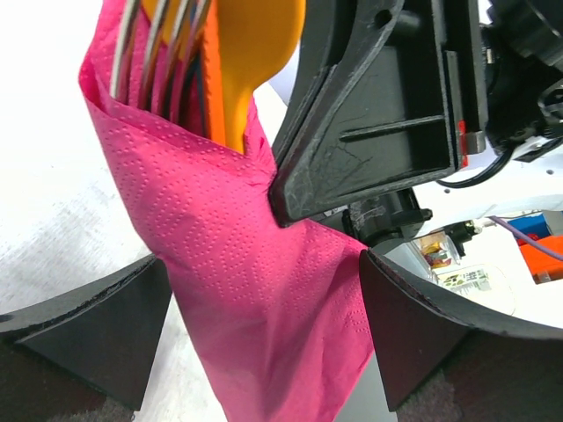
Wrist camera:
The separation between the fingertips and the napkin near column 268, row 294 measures 4 centimetres.
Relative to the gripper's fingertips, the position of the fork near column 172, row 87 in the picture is higher.
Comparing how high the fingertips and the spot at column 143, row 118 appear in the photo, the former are lower.
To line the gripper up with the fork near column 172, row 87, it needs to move 2 centimetres to the left.
